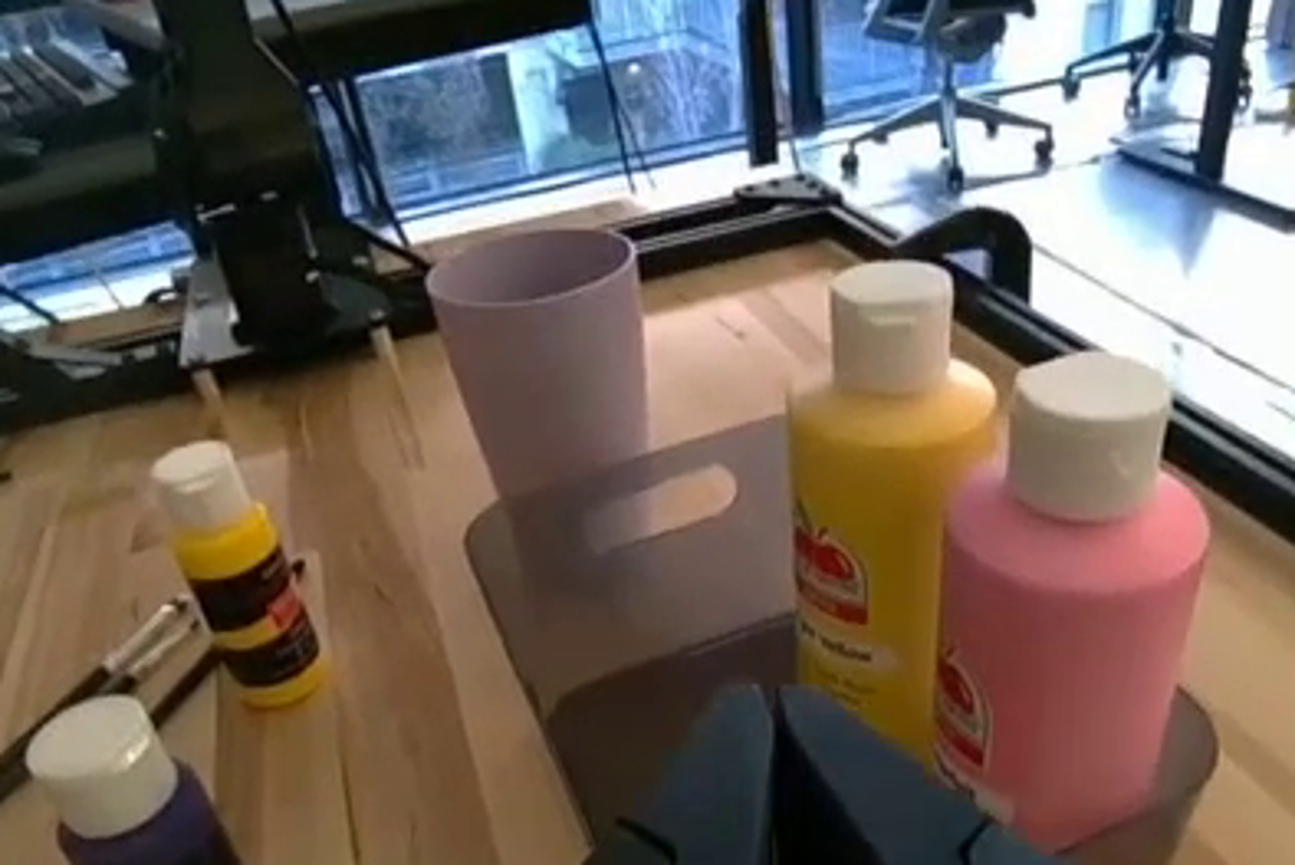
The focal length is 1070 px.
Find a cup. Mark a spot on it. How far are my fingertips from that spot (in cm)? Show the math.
Where the fingertips would meet: at (787, 719), depth ≈ 10.9 cm
Cup: at (540, 314), depth ≈ 35.8 cm
Forward = object depth − fingertip depth = 35.8 − 10.9 = 24.9 cm
Right of the fingertips ≈ -5.9 cm
Down from the fingertips ≈ -9.4 cm
Total distance = √(forward² + right² + down²) = √(24.9² + (-5.9)² + (-9.4)²) = 27.3 cm
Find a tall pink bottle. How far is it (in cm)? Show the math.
Location: (1073, 521)
Opposite edges: (945, 571), (1189, 627)
Apparent span = √((1189 − 945)² + (627 − 571)²) = 250 px
Real span ≈ 4.6 cm
Distance from the camera = focal length × real span ÷ apparent span = 1070 × 4.6 ÷ 250 = 19.7 cm
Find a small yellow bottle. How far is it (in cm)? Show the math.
Location: (225, 541)
Opposite edges: (184, 448), (295, 701)
Apparent span = √((295 − 184)² + (701 − 448)²) = 276 px
Real span ≈ 10.1 cm
Distance from the camera = focal length × real span ÷ apparent span = 1070 × 10.1 ÷ 276 = 39.2 cm
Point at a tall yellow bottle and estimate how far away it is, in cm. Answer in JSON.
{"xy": [898, 419], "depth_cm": 23.9}
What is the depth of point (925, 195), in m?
3.32
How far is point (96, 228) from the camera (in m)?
0.89
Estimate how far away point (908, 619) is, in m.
0.26
